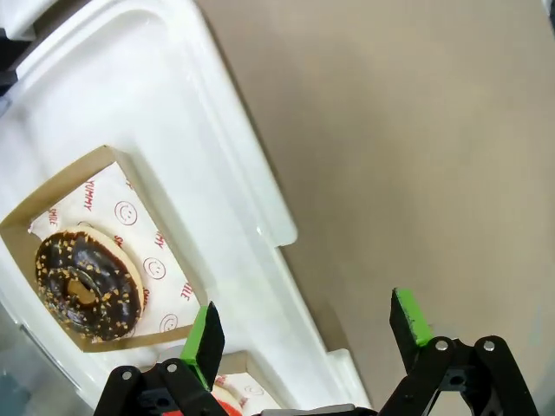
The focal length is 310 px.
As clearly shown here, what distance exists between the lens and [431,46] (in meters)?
0.156

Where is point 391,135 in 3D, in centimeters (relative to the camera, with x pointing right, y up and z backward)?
(6.9, 4.6, -17.8)

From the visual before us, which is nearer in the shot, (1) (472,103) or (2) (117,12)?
(2) (117,12)

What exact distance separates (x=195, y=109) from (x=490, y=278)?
9.88 inches

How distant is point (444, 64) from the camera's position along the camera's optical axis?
0.522ft

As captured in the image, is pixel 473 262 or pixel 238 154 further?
pixel 473 262

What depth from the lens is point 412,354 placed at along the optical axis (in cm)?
9.9

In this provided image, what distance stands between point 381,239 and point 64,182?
0.713 ft

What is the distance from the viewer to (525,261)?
205 mm

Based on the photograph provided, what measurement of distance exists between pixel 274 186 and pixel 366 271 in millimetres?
96

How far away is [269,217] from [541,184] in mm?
211

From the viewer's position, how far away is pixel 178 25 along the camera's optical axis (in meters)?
0.138

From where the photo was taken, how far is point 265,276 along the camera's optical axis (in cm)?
20.9

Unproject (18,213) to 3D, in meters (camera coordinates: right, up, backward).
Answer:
(-0.195, -0.001, -0.181)

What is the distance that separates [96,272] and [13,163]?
4.73 inches

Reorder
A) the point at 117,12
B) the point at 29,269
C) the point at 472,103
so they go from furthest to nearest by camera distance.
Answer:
the point at 29,269 → the point at 472,103 → the point at 117,12

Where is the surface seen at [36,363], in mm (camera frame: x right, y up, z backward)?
(-255, -161, -235)

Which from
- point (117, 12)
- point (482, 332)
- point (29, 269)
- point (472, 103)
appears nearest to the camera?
point (117, 12)

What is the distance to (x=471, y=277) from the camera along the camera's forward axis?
0.211 m

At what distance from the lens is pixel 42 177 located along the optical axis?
188 millimetres

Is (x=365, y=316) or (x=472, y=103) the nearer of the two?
(x=472, y=103)

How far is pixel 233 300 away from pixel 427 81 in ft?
0.638

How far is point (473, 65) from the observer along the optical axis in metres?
0.157
